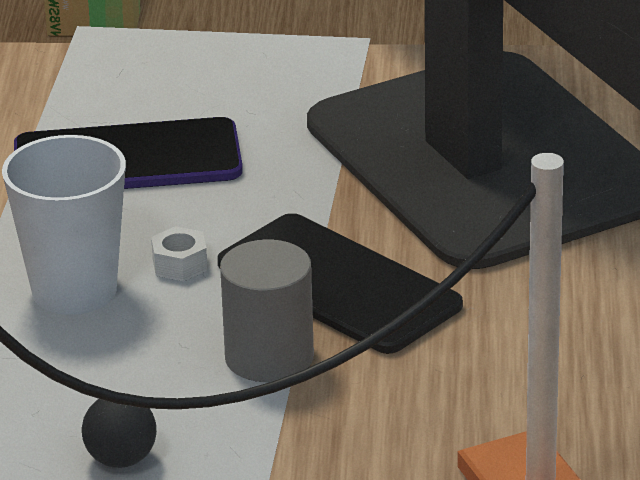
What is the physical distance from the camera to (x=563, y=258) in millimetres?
1807

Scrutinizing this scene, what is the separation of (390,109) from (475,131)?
0.11 m

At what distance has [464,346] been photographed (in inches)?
68.15

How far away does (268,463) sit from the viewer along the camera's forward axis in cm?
164.1

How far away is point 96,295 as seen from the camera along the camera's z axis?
1.76m

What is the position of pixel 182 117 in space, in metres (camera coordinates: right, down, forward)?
(-0.092, -0.082, 1.959)

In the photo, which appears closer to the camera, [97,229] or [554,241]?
[554,241]

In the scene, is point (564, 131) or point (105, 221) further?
point (564, 131)

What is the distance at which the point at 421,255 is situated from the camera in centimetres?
181.3

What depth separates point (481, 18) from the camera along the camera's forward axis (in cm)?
180.7

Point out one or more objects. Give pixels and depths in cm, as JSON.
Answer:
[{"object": "ball", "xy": [118, 433], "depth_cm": 161.4}, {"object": "phone", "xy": [358, 284], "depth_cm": 177.3}]

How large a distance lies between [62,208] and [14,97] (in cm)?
29.0

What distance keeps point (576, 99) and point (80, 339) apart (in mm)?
402

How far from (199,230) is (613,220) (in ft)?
0.85

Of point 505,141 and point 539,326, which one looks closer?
point 539,326

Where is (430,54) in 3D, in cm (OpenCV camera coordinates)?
(7.0, -11.8, 186.5)

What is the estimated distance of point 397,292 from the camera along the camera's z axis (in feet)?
5.79

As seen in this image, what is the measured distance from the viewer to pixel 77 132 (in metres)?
1.93
